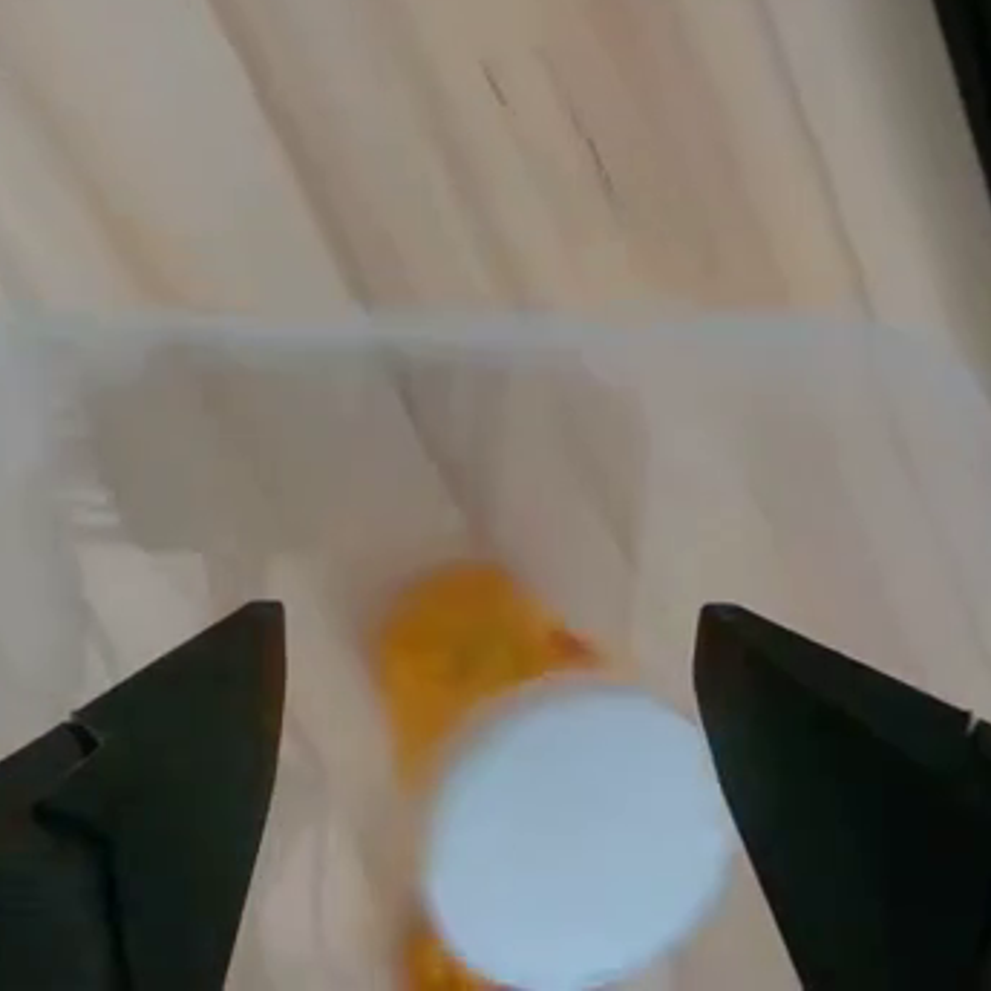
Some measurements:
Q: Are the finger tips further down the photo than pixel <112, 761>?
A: No.
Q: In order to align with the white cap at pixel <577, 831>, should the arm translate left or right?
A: Right.
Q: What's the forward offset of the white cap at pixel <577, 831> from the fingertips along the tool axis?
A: Roughly 1.6 centimetres.
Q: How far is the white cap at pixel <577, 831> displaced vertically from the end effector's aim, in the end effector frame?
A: 4.2 centimetres down.
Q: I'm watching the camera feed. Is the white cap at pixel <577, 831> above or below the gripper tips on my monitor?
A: Below.
